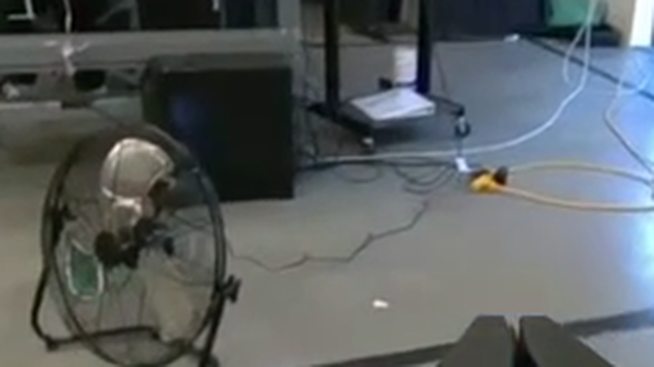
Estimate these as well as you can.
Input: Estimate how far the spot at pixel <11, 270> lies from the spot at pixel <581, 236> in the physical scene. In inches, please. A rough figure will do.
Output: It's about 71 in.
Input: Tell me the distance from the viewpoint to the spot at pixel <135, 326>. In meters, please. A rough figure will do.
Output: The spot at pixel <135, 326> sits about 1.89 m away.
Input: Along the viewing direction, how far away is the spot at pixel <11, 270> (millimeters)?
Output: Somewhere near 2453 mm.
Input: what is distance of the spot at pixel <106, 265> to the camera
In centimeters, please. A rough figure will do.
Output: About 181 cm from the camera.
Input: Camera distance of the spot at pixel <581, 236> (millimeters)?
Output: Roughly 2622 mm from the viewpoint.
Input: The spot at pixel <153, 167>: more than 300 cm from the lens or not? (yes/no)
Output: no
